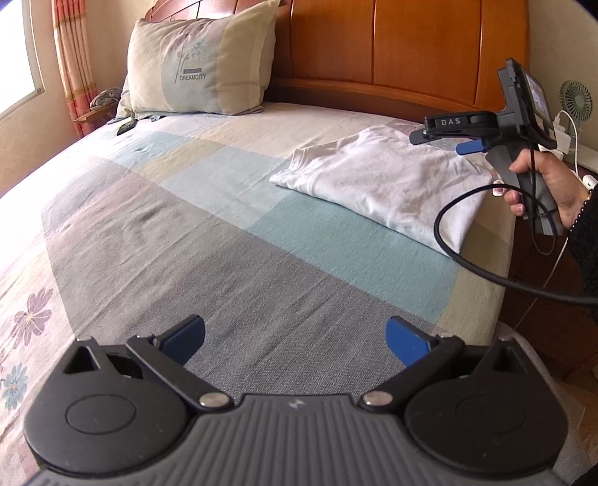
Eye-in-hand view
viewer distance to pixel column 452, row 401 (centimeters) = 5.3
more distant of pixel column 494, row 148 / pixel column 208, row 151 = pixel column 208, row 151
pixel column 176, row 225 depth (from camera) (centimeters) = 35.1
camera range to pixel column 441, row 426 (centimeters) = 4.5
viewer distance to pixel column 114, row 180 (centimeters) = 48.7
